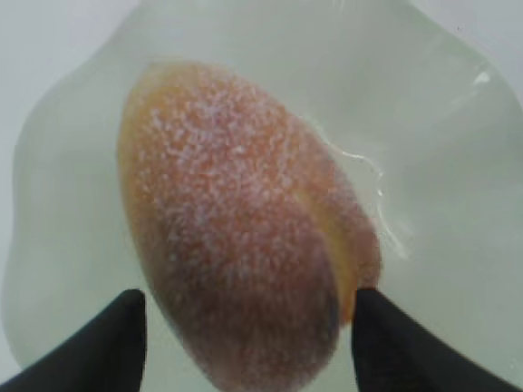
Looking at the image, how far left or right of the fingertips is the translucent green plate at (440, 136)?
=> Roughly 8.5cm to the right for the translucent green plate at (440, 136).
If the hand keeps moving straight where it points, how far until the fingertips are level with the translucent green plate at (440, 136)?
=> The translucent green plate at (440, 136): 9.4cm.
